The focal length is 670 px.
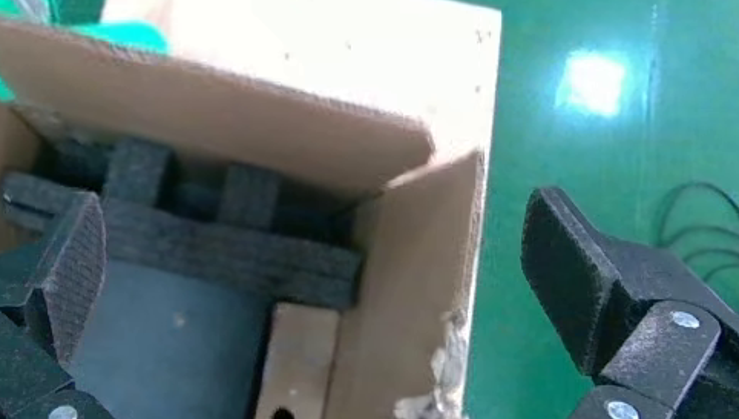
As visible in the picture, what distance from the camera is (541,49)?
529 mm

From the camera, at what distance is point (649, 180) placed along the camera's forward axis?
545 millimetres

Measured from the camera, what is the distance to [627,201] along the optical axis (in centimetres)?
54.0

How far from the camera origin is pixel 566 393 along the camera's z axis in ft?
1.715

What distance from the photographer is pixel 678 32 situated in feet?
1.826

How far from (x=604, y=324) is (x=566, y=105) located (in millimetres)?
432

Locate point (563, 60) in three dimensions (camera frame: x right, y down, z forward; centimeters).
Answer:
(14.6, -11.5, 53.2)

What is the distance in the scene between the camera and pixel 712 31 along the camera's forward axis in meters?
0.564

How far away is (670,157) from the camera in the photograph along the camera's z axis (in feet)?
1.805

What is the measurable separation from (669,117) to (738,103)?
0.198ft

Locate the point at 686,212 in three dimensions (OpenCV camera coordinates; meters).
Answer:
(0.239, 0.001, 0.551)

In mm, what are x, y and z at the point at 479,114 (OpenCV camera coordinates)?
(77, -69, 496)

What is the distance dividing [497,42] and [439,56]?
4.9 cm

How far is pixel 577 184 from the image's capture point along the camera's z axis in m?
0.531

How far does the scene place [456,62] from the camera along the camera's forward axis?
49.4cm
